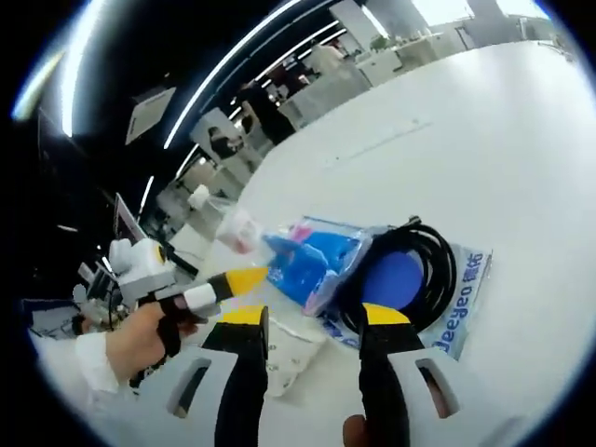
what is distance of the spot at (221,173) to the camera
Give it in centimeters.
around 393 cm
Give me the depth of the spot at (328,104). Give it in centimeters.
around 101 cm
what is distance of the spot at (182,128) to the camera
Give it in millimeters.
around 3863 mm
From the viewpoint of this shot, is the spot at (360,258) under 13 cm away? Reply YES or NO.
NO
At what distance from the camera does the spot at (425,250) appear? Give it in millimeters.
around 157 mm
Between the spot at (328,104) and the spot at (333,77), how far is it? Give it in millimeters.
around 177 mm
